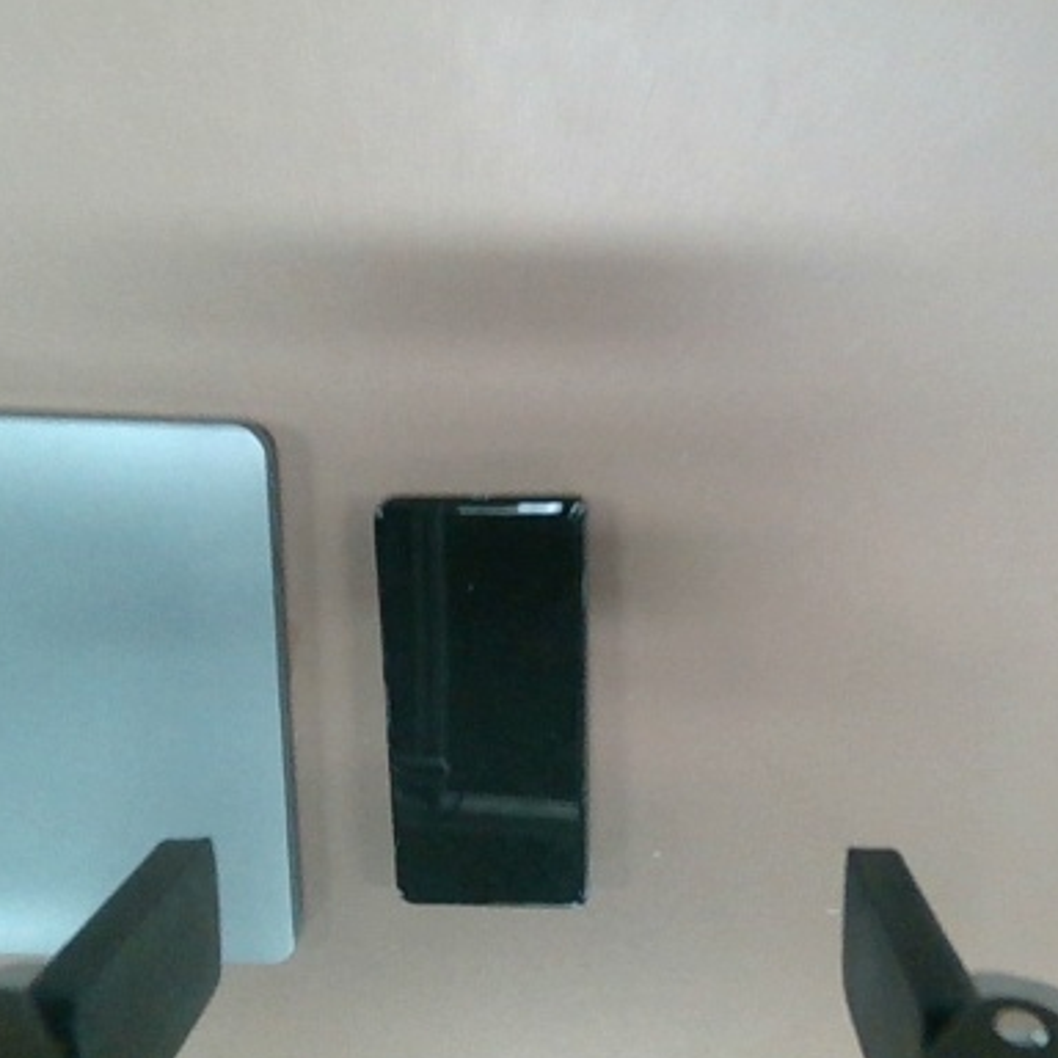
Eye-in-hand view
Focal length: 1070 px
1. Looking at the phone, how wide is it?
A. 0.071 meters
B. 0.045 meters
A
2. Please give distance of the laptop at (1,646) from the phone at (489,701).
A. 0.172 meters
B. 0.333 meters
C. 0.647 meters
A
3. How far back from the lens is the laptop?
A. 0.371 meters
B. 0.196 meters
A
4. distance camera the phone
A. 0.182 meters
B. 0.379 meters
B
